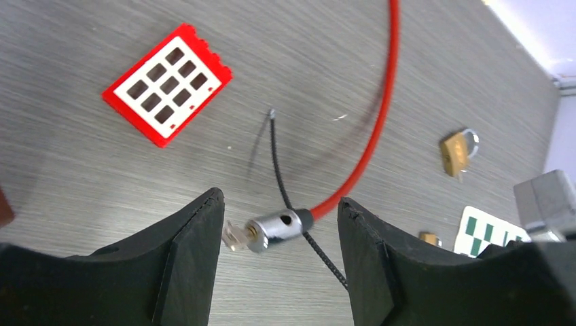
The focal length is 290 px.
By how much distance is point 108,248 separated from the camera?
0.08 metres

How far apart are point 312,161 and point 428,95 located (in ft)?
0.84

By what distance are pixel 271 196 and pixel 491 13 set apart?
0.58m

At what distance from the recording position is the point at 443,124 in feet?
1.69

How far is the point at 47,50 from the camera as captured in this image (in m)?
0.24

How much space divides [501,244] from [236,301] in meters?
0.63

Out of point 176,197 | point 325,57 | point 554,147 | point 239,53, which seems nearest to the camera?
point 176,197

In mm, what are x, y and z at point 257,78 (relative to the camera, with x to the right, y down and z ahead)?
(-35, -97, 333)

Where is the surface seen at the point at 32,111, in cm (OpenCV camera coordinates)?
(-20.8, -4.3, 23.7)

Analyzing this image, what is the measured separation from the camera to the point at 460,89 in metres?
0.53

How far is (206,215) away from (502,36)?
72.9cm

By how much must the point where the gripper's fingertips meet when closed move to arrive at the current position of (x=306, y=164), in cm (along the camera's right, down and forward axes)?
(2.6, -1.7, 22.6)

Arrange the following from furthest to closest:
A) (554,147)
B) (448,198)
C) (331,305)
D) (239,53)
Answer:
(554,147), (448,198), (331,305), (239,53)

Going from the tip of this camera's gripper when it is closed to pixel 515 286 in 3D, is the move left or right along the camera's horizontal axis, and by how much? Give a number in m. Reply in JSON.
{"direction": "right", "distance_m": 0.034}

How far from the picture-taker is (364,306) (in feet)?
0.32

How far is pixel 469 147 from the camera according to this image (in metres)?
0.56

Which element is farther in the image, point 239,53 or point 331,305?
point 331,305

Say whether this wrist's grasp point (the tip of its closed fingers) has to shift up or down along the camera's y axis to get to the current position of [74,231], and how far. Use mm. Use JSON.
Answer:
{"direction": "down", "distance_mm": 42}

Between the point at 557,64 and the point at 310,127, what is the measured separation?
736 millimetres

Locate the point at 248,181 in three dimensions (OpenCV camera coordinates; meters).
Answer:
(-0.045, 0.021, 0.338)

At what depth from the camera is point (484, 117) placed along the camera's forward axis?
58.4 centimetres

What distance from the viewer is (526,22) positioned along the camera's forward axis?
603 millimetres

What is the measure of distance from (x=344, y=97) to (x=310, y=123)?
68mm

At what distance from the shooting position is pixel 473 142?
0.56 metres

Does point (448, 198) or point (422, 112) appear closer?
point (422, 112)

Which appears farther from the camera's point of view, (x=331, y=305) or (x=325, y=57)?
(x=331, y=305)

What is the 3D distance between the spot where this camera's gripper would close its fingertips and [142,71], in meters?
0.18
